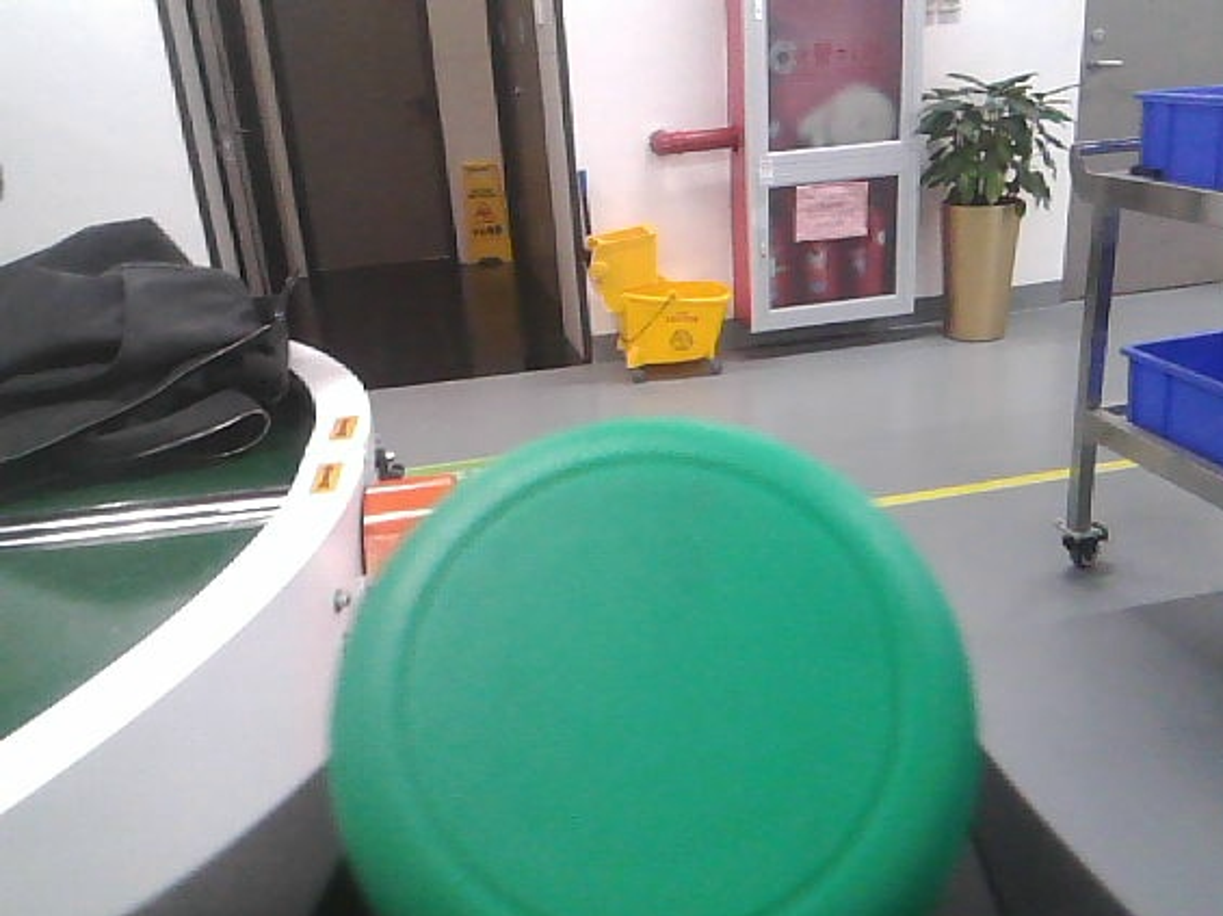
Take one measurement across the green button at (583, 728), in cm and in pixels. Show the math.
Real size ≈ 4.3 cm
Opposite edges: (332, 728), (977, 728)
Size in pixels = 977 − 332 = 645 px
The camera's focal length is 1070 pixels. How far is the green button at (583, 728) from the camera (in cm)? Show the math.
Distance from the camera = focal length × real size ÷ size in pixels = 1070 × 4.3 ÷ 645 = 7.1 cm
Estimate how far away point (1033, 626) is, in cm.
226.2
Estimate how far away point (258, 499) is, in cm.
106.5
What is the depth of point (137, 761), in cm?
64.2
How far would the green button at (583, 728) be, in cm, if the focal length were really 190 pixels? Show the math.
Distance from the camera = focal length × real size ÷ size in pixels = 190 × 4.3 ÷ 645 = 1.3 cm
